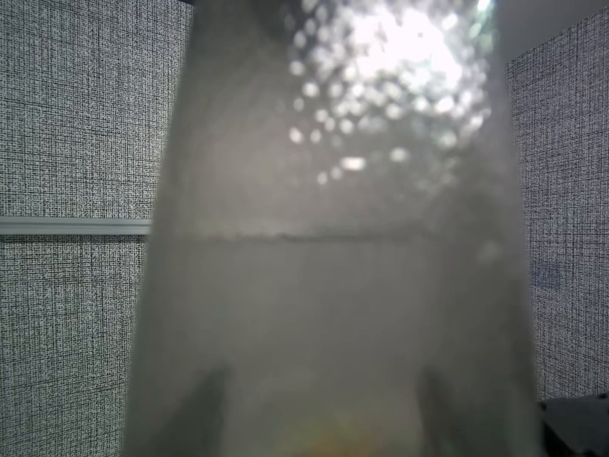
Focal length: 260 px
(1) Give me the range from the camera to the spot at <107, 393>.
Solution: around 52.3 centimetres
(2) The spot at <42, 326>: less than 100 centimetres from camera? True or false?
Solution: true
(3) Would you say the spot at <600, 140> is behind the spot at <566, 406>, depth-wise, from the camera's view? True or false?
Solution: true
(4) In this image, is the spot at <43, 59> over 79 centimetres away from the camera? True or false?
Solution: false
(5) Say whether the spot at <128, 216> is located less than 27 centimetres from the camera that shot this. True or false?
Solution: false
